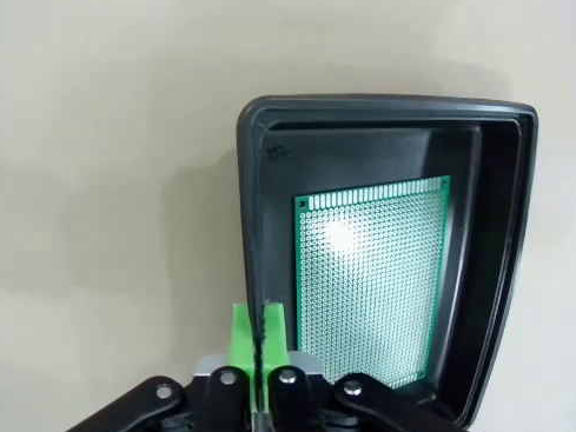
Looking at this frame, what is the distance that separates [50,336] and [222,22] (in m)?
0.150

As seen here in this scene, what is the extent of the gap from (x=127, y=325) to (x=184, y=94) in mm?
100

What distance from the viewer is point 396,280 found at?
0.641 ft

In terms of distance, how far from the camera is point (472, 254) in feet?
0.665

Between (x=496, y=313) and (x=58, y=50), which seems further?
(x=496, y=313)

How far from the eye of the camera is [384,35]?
0.162 m

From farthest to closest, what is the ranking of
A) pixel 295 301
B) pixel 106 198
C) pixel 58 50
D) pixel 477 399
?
1. pixel 477 399
2. pixel 295 301
3. pixel 106 198
4. pixel 58 50

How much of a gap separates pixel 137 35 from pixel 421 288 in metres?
0.171

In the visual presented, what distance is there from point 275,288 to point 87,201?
8.3 cm

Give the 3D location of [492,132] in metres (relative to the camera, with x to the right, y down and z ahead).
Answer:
(0.096, -0.038, 0.180)

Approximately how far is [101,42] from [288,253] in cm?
10.9

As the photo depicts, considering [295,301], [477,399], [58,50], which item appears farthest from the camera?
[477,399]

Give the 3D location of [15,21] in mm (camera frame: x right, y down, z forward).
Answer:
(-99, -71, 121)

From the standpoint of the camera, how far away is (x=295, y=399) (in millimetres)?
104

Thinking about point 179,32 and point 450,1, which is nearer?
point 179,32

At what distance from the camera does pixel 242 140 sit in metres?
0.121

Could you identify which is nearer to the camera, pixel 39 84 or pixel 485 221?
pixel 39 84

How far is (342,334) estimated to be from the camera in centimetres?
19.5

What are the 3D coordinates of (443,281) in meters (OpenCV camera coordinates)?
(0.080, 0.034, 0.208)

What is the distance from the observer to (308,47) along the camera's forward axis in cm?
15.6

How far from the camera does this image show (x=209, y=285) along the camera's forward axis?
17.5 cm

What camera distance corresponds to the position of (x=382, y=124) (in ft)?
0.537

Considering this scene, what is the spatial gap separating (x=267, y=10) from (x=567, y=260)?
24.5 centimetres
